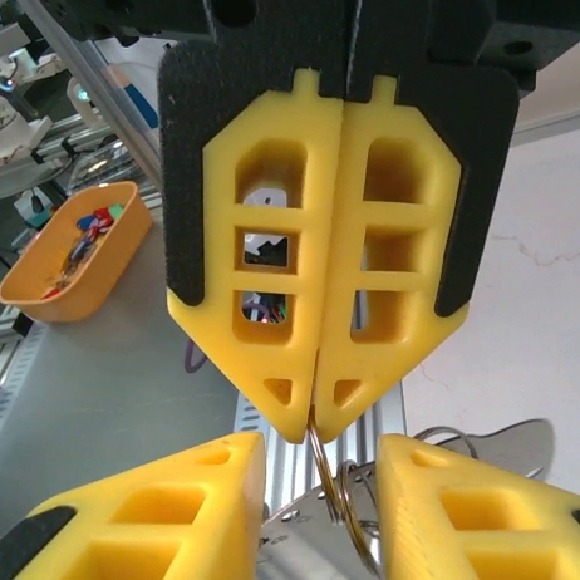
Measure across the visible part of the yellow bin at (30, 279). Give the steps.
Physical span ≈ 24.8 cm
Edges: (32, 317), (136, 186)
Span in pixels = √((136 - 32)² + (317 - 186)²) = 167 px
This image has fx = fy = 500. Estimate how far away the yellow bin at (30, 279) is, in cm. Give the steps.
Depth = focal length · physical span / span in pixels = 500 · 24.8 / 167 = 74.3 cm
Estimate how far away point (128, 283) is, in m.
0.720
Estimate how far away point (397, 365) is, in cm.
8.7
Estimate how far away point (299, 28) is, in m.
0.067
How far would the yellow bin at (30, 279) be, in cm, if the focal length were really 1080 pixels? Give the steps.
Depth = focal length · physical span / span in pixels = 1080 · 24.8 / 167 = 160.4 cm
